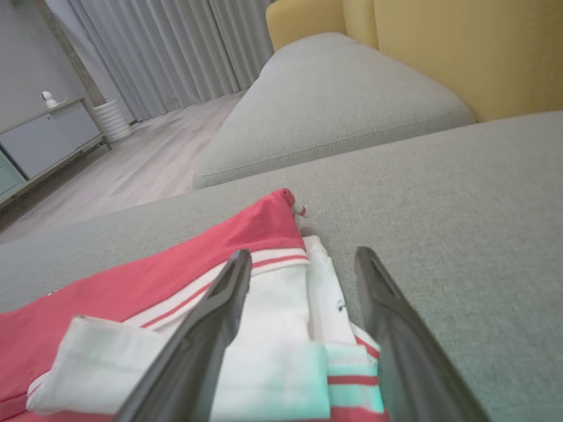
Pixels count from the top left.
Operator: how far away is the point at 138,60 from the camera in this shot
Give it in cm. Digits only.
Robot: 347.7
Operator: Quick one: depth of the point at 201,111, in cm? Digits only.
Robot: 321.9
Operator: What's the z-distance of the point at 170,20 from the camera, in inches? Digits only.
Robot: 127.7
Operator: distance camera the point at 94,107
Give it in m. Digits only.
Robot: 3.059
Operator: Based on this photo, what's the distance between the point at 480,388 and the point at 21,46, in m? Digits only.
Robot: 3.724
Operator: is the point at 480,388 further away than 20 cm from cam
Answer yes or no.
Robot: No.
